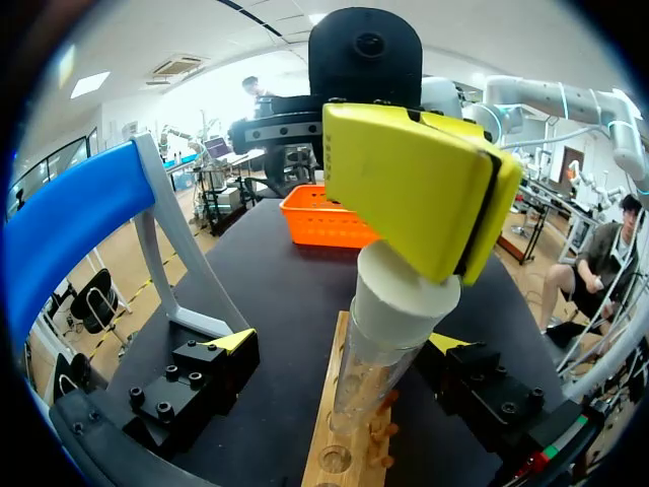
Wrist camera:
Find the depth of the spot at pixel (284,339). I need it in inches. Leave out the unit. 10.6
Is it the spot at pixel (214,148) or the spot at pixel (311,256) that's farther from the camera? spot at pixel (214,148)
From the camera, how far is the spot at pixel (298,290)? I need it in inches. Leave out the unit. 13.7
